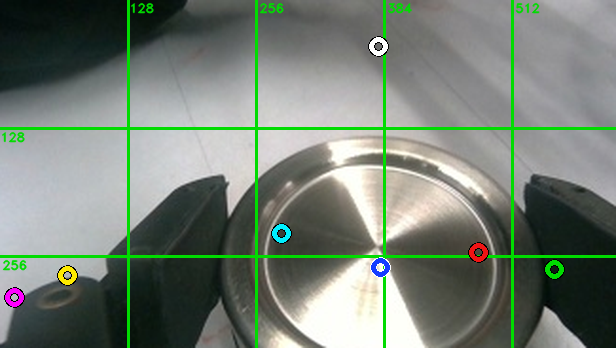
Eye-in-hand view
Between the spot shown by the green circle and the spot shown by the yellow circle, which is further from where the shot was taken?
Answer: the spot shown by the yellow circle
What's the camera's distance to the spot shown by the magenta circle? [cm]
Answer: approx. 12.2 cm
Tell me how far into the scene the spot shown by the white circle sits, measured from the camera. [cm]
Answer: approx. 17.0 cm
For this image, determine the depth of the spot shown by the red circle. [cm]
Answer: approx. 7.7 cm
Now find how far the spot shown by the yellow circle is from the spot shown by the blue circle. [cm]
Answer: approx. 9.7 cm
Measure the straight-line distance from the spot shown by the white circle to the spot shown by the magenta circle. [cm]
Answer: approx. 15.1 cm
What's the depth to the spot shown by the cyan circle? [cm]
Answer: approx. 8.4 cm
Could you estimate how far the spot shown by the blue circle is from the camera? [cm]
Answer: approx. 7.7 cm
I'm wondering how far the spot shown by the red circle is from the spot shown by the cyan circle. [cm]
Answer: approx. 3.9 cm
